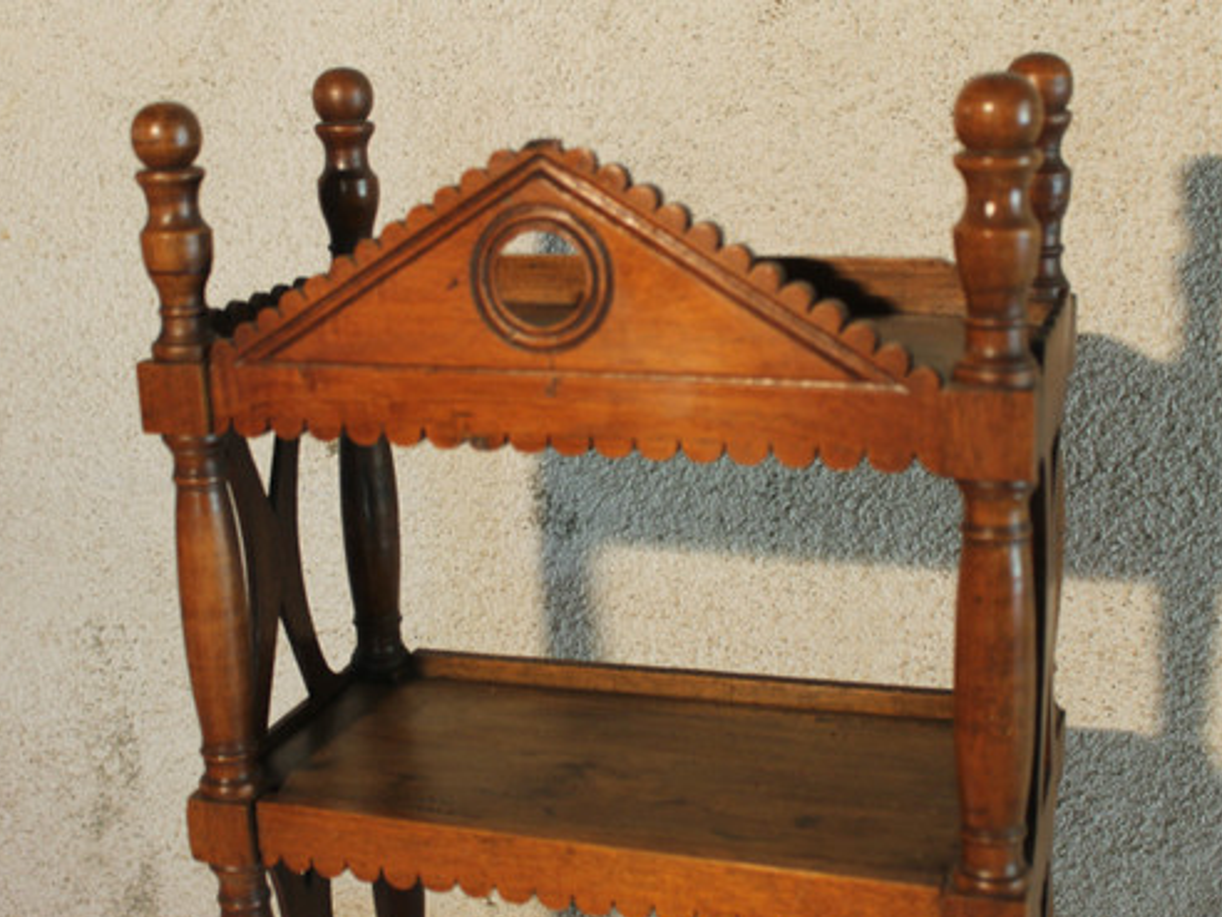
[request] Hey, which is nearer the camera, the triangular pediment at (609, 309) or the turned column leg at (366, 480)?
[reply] The triangular pediment
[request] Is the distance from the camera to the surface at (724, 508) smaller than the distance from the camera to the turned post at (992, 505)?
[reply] No
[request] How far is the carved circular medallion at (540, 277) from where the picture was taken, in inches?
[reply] Roughly 79.8 inches
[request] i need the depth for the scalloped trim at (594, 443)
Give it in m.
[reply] Roughly 1.776 meters
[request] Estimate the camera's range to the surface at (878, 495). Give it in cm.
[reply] Roughly 230.8 centimeters
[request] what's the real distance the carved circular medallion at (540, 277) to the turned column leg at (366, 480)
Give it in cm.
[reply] Roughly 26.5 centimeters
